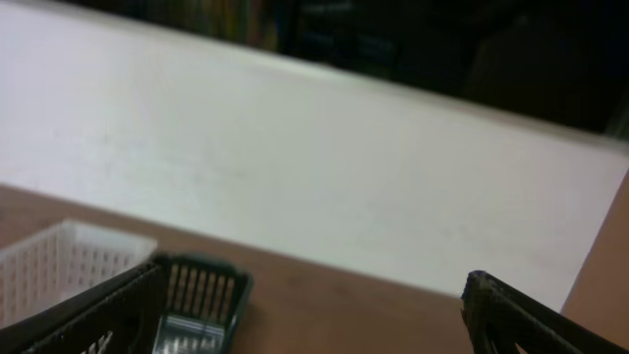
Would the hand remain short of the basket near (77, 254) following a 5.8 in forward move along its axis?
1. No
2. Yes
2.
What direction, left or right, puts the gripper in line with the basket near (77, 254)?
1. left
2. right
1.
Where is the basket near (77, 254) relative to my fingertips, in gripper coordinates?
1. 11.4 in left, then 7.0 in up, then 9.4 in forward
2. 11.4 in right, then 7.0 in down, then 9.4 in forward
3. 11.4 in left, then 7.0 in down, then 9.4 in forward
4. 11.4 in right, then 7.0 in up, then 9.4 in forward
3.
